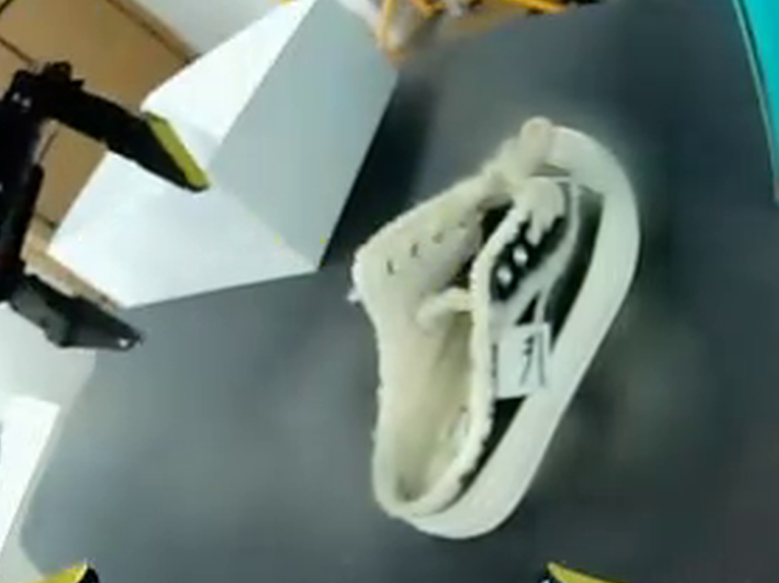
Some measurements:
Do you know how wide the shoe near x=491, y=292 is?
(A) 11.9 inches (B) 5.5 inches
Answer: B
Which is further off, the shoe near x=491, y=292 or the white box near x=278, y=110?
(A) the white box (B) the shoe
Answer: A
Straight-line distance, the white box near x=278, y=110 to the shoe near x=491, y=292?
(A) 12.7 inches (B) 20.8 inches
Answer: A
